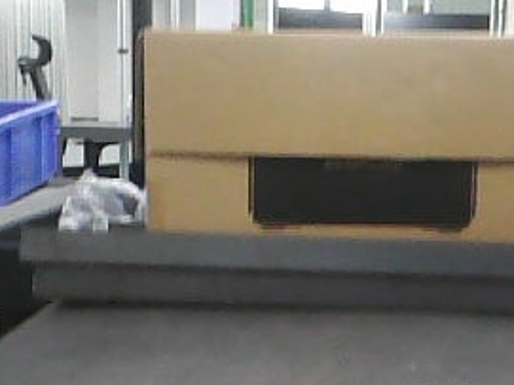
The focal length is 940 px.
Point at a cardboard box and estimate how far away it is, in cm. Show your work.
Position in the image: (289, 124)
Edges: (357, 236), (364, 37)
Apparent size = sqrt((364 - 357)^2 + (236 - 37)^2) = 199 px
Actual size: about 20.8 cm
Depth = focal length * actual size / apparent size = 940 * 20.8 / 199 = 98.3 cm
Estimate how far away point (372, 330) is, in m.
0.91
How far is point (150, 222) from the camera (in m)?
1.00
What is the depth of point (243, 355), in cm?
83.5
